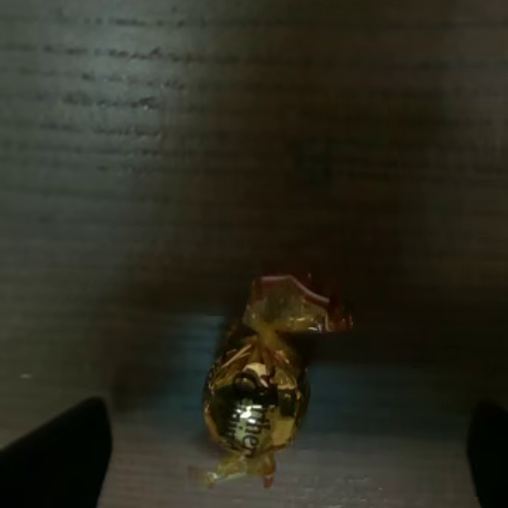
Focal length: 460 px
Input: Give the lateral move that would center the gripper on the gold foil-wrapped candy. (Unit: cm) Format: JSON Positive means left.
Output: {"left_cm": 0.7}
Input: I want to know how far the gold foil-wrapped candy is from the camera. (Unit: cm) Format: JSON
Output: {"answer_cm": 8.5}
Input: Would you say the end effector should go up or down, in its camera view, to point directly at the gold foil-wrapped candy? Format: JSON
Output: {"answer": "up"}
